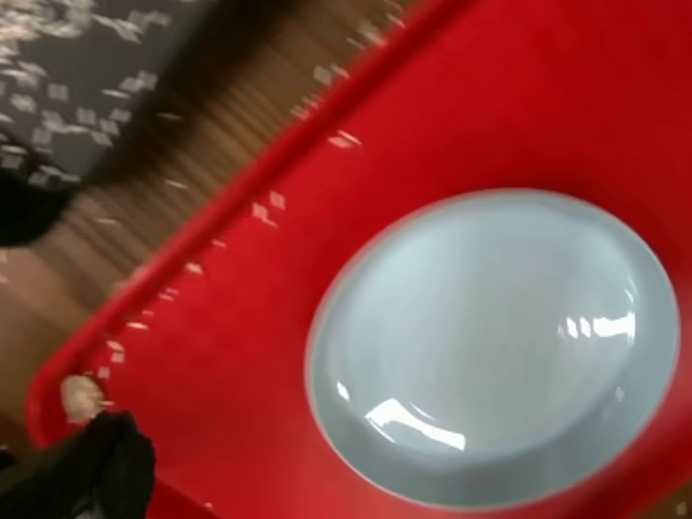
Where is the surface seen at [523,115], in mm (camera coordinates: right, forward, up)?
(79, 247, 64)

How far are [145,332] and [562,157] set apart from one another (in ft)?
0.705

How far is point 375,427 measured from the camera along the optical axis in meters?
0.310

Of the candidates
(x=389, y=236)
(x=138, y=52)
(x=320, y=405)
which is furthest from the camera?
(x=320, y=405)

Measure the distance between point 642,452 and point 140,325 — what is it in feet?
0.945

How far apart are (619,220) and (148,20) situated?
0.224 meters

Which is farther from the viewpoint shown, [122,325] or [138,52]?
[122,325]

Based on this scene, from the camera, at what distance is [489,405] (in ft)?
1.018

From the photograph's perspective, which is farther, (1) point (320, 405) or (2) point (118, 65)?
(1) point (320, 405)

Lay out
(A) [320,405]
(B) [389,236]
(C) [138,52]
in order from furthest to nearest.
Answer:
(A) [320,405], (B) [389,236], (C) [138,52]

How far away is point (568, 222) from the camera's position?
10.44 inches

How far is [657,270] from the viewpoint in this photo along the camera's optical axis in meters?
0.273

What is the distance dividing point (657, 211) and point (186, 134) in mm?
221

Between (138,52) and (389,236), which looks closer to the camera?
(138,52)

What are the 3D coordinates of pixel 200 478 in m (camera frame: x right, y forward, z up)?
(-0.078, 0.334, -0.120)

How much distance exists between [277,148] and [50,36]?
0.313 feet

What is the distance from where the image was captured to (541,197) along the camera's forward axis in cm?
26.1

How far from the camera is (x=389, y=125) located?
9.87 inches

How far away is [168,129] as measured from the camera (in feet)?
0.841

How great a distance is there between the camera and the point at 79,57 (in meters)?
0.243

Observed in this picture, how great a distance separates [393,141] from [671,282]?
0.162 meters

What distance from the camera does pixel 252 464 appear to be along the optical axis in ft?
1.082

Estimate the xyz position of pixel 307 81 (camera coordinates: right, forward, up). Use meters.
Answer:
(-0.015, 0.246, 0.075)
